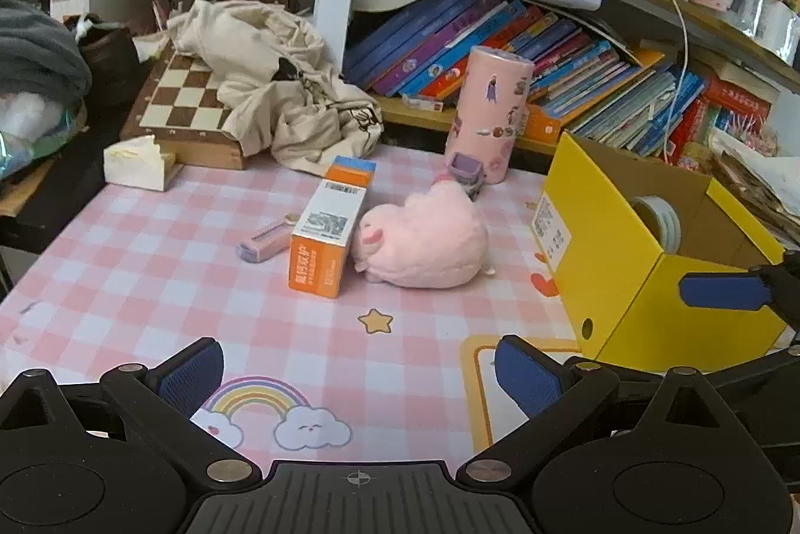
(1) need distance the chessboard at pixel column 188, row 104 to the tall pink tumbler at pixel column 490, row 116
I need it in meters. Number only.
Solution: 0.353
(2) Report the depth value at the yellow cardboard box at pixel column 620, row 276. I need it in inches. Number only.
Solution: 11.3
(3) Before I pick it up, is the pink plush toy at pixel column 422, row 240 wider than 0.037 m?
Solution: yep
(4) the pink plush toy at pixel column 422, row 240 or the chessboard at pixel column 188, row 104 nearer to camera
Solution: pink plush toy
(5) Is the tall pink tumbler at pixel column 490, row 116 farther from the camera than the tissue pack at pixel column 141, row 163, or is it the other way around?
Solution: tall pink tumbler
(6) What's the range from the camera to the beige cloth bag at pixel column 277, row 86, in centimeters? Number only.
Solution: 46.1
